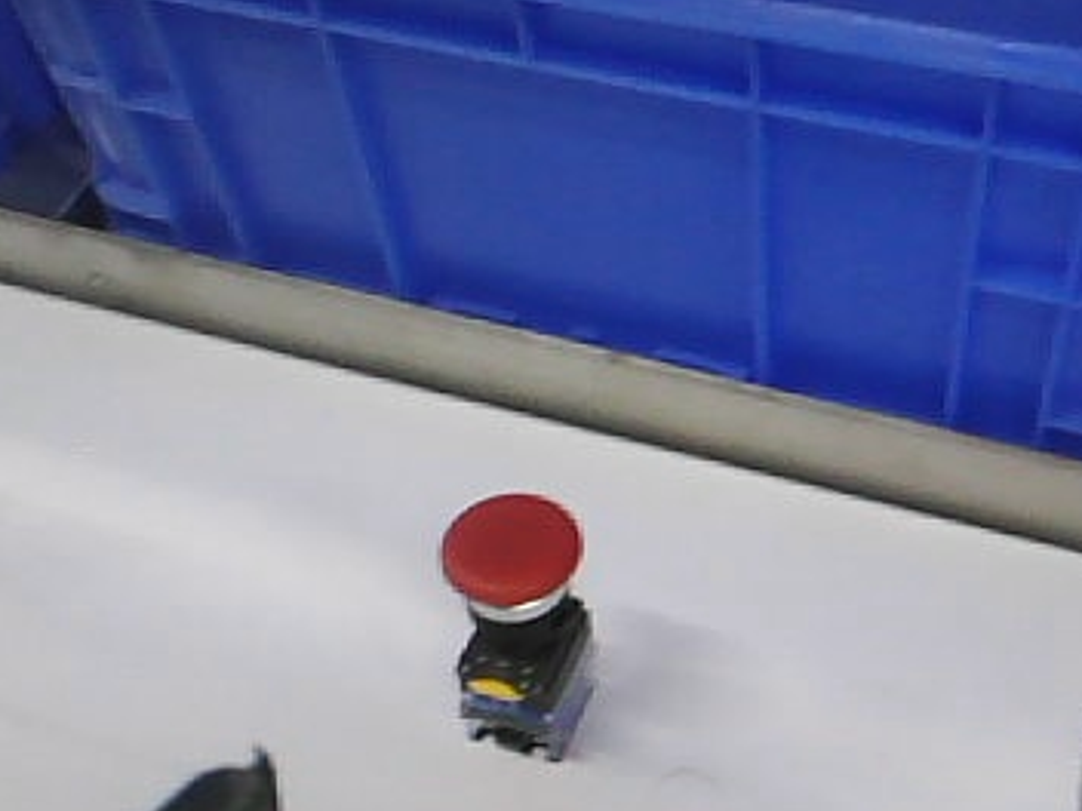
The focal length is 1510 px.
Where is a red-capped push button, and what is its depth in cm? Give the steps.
Position in the image: (514, 545)
Edge pixels: (444, 554), (582, 554)
Apparent size = 582 − 444 = 138 px
True size ≈ 3.7 cm
Depth = focal length × true size ÷ apparent size = 1510 × 3.7 ÷ 138 = 40.5 cm
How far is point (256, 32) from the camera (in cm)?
46.7
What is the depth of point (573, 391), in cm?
53.6
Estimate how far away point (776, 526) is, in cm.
50.4
